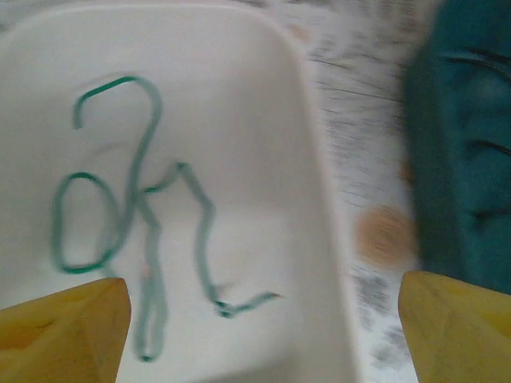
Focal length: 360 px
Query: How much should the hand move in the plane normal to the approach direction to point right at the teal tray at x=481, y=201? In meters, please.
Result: 0.156 m to the right; 0.064 m down.
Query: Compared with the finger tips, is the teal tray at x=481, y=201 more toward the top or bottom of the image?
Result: Top.
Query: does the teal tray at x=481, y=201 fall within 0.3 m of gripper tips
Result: Yep.
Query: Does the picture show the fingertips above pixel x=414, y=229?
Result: Nope.
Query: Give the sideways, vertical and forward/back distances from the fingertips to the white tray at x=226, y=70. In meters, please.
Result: 0.022 m to the left; 0.023 m up; 0.164 m forward.
